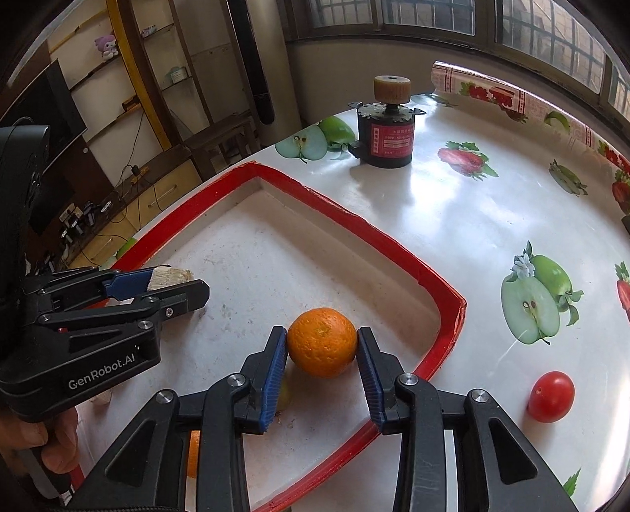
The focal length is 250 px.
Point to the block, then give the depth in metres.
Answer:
[172, 274], 0.145 metres

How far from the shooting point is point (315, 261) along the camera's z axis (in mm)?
166

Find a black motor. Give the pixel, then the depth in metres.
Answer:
(386, 133), 0.202 metres

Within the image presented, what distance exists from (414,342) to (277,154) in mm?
217

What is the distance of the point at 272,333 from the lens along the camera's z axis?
0.361 feet

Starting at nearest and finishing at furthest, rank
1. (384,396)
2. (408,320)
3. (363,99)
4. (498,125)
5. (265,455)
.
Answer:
1. (384,396)
2. (265,455)
3. (408,320)
4. (498,125)
5. (363,99)

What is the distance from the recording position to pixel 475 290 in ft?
0.455

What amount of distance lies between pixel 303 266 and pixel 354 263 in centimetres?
3.4

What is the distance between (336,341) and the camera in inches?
4.07

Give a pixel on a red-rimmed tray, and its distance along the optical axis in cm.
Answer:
[352, 219], 15.0 cm

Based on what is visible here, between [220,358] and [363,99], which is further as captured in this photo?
[363,99]

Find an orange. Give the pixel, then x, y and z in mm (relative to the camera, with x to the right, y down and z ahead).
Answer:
(322, 342), at (3, 38, 103)

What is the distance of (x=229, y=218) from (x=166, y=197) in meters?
1.524

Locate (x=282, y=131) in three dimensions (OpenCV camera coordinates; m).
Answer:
(-0.253, -0.962, 1.715)

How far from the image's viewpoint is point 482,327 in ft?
0.403

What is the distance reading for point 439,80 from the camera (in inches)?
11.28

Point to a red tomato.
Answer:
(551, 396)

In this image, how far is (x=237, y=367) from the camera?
12.9 centimetres

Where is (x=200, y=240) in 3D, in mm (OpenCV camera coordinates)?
(-98, -14, 196)

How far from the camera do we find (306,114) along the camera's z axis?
1.862 metres

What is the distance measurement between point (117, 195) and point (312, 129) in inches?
70.33
